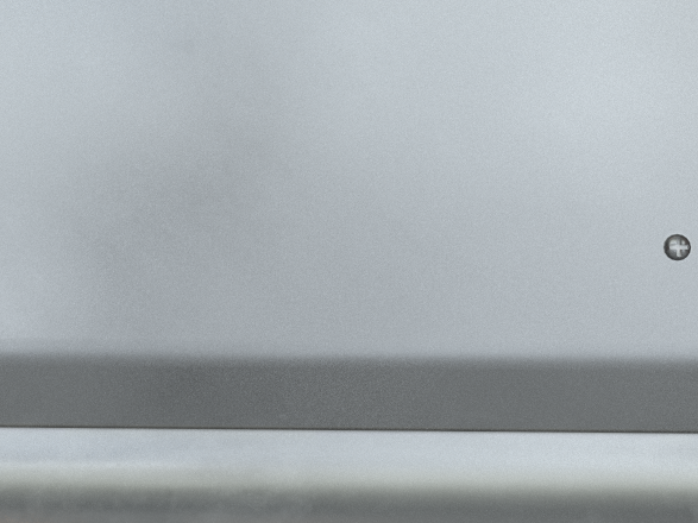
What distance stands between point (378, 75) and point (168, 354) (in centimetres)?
11

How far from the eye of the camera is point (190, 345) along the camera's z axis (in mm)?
340

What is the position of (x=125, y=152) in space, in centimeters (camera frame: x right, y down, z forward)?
(-7, -4, 34)

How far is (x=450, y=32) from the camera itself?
0.34 meters

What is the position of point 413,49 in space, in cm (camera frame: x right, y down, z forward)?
(2, -7, 34)

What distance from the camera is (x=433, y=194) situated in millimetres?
337

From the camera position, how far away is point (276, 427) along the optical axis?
1.13ft

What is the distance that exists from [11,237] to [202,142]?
7 centimetres

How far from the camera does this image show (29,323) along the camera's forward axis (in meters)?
0.34

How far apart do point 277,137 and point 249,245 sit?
36 millimetres

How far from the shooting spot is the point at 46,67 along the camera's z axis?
0.35 m

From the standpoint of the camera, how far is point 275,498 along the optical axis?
1.12 ft

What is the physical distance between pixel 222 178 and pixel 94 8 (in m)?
0.07

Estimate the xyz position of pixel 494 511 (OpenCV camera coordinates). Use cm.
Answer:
(5, 8, 33)

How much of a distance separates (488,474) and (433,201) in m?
0.09

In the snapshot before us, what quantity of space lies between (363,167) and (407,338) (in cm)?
6

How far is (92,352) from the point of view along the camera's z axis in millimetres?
342

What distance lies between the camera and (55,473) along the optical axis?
1.14 ft
